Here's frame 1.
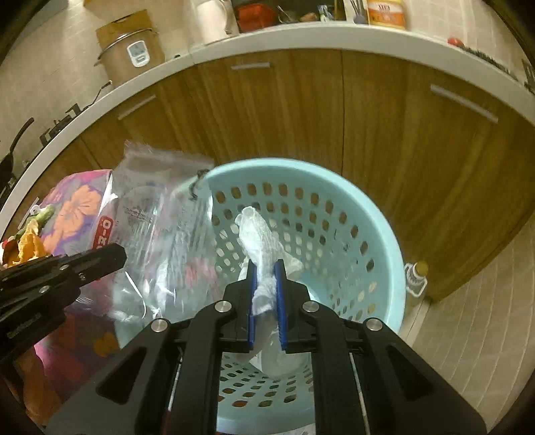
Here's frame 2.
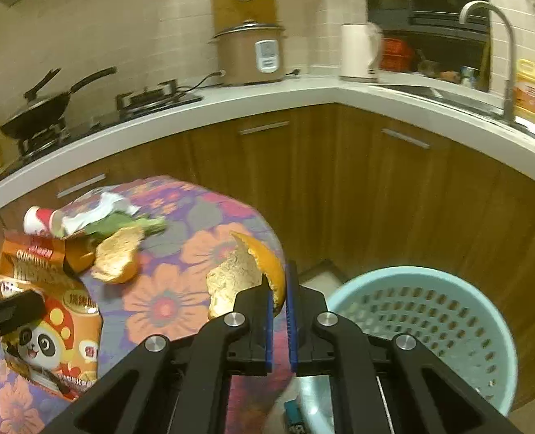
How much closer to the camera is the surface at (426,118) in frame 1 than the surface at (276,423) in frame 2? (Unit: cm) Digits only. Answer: 33.1
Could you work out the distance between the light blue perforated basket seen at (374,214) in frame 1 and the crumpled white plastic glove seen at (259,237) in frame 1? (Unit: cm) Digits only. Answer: 10.8
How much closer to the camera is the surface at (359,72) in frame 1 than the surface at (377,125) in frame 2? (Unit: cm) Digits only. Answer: 31.1
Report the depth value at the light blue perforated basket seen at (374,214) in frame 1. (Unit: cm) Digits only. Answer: 16.5
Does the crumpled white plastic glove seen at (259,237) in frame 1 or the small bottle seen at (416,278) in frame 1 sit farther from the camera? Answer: small bottle
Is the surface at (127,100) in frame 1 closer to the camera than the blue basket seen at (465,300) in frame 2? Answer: Nope.
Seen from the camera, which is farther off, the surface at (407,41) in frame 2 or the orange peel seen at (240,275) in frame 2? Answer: surface at (407,41) in frame 2
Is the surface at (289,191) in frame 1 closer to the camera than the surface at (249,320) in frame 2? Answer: Nope.
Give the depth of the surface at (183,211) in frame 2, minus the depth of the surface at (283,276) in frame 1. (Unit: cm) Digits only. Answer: 26.1
